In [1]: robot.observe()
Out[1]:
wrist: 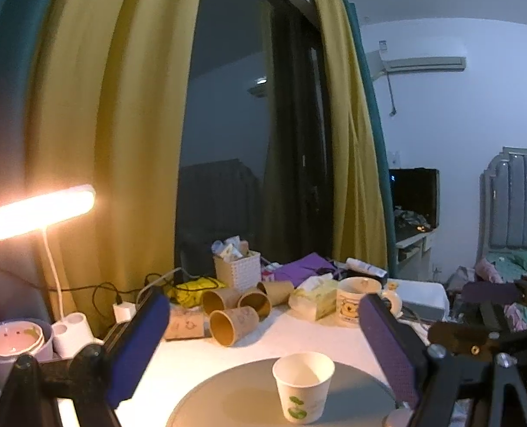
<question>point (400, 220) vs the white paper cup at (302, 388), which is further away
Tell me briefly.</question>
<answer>point (400, 220)</answer>
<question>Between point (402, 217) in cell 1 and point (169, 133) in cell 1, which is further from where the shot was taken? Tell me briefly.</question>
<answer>Point (402, 217) in cell 1.</answer>
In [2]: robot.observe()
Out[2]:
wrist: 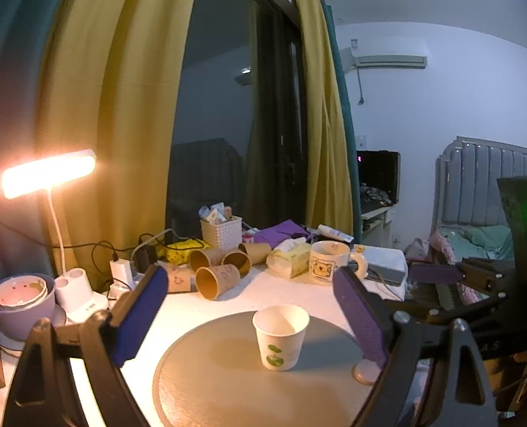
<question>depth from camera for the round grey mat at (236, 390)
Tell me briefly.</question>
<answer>236 millimeters from the camera.</answer>
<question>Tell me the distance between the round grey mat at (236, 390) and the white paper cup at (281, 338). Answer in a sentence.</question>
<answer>They're about 101 millimeters apart.</answer>
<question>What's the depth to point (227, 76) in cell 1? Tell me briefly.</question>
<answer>About 1049 millimeters from the camera.</answer>
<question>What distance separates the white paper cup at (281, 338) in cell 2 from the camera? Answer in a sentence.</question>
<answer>It's 246 millimeters away.</answer>
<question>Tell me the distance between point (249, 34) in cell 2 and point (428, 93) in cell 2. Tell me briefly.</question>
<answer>Somewhere around 1894 millimeters.</answer>
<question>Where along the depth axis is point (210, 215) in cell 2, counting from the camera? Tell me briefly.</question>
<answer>Close to 668 millimeters.</answer>
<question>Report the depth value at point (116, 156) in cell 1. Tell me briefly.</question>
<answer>Roughly 456 millimeters.</answer>
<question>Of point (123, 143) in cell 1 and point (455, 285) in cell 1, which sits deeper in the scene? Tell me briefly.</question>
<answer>Point (455, 285) in cell 1.</answer>
